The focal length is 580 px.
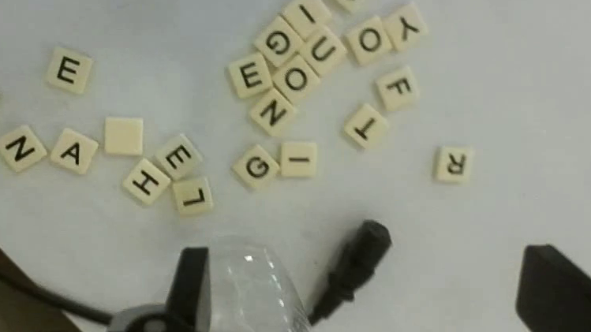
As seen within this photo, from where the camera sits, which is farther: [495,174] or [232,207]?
[495,174]

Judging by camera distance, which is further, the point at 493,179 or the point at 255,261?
the point at 493,179

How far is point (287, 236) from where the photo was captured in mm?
320

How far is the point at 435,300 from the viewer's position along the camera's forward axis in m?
0.349

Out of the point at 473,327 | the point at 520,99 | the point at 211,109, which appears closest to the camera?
the point at 211,109

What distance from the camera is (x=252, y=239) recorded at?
1.037 ft

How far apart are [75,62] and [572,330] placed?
238 mm

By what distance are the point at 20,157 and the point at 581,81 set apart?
30.1 cm

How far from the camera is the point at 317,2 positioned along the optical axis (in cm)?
29.1

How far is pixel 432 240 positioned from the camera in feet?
1.111

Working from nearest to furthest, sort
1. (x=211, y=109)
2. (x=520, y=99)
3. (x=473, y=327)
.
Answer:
(x=211, y=109)
(x=520, y=99)
(x=473, y=327)

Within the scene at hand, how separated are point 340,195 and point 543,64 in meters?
0.130

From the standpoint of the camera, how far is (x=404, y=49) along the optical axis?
305 millimetres

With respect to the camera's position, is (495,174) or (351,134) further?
(495,174)

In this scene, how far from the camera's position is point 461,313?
355mm

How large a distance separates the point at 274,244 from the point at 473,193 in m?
0.117

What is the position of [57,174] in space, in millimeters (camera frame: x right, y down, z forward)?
(-122, 4, 290)

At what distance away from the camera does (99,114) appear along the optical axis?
28.7 cm

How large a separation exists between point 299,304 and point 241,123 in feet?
0.354

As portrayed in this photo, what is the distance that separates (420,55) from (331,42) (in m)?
0.050

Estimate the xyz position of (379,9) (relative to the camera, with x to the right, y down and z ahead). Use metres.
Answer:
(0.042, -0.078, 0.300)

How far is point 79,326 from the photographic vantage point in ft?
1.024

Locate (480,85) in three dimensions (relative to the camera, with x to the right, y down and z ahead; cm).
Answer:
(9.9, -4.3, 32.1)
